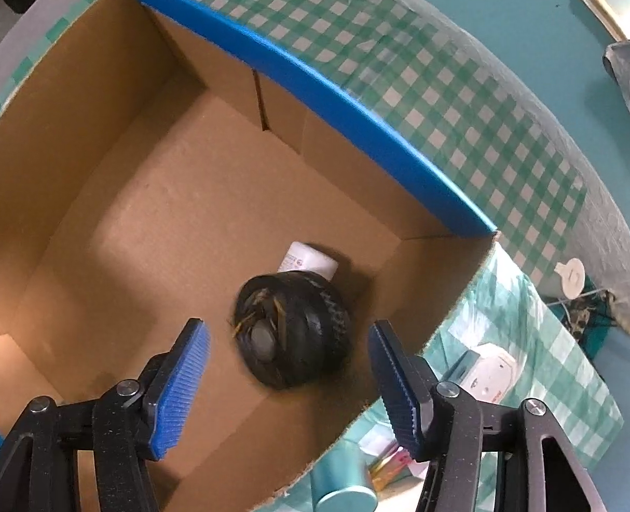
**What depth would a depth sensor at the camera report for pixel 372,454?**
8.9in

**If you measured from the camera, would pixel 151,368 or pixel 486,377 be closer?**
pixel 151,368

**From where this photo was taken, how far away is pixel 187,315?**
8.4in

